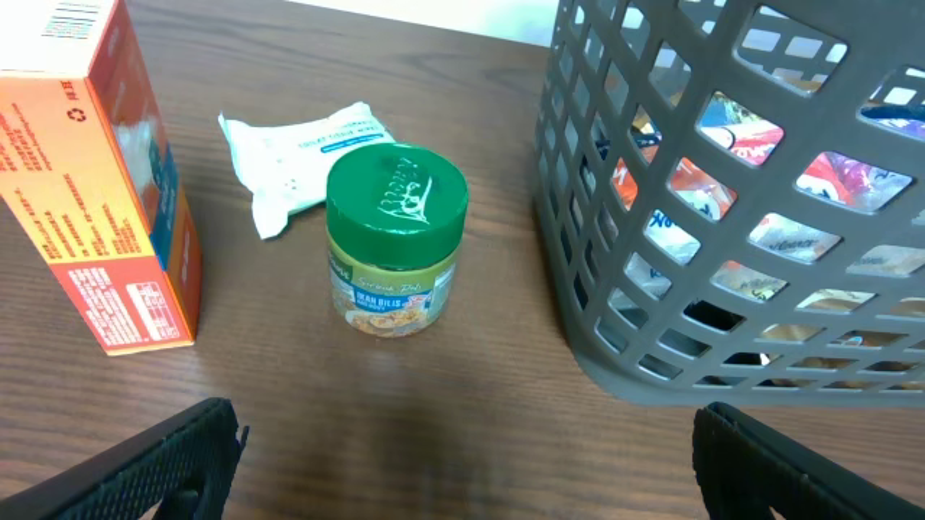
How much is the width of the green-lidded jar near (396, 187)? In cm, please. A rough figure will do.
I'd estimate 6 cm.
